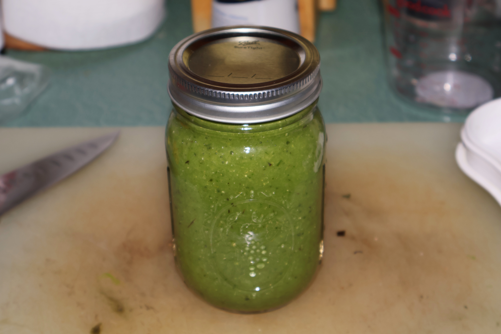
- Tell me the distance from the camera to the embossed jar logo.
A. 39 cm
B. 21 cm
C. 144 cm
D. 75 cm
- A
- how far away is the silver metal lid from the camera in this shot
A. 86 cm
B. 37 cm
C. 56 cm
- B
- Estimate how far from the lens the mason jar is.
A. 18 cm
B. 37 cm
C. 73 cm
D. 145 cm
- B
